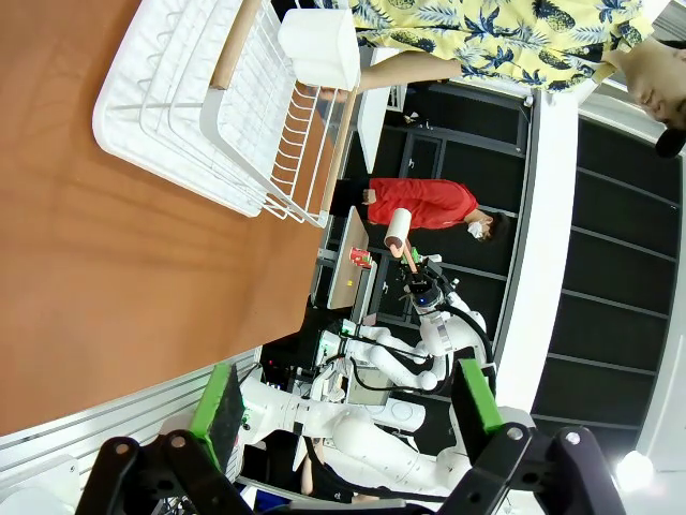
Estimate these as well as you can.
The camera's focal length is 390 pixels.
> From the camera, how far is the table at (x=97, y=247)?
Depth: 31.2 cm.
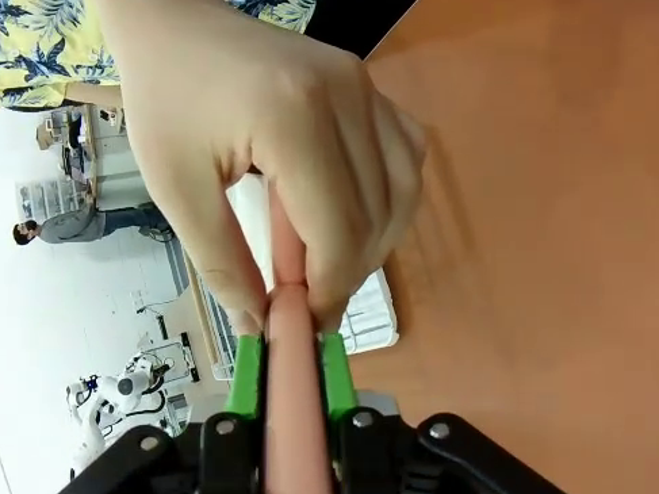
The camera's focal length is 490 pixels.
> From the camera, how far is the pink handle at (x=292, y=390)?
Depth: 13.2 cm.
